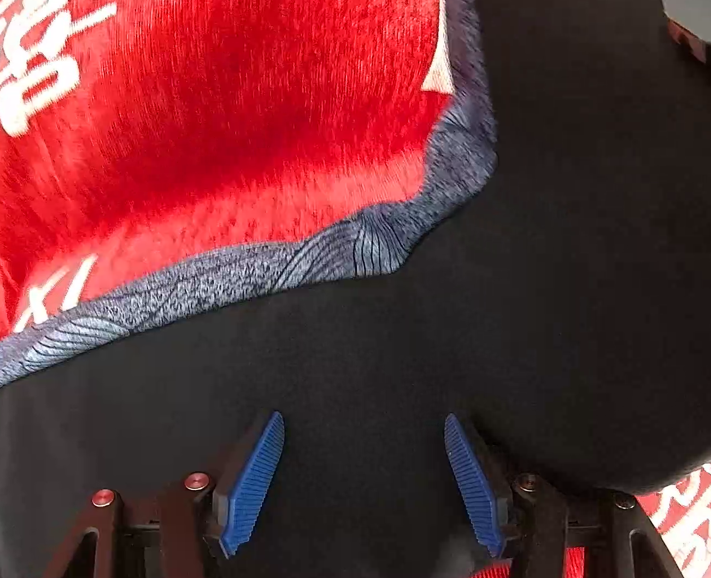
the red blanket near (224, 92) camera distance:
5.9 in
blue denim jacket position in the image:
not in the image
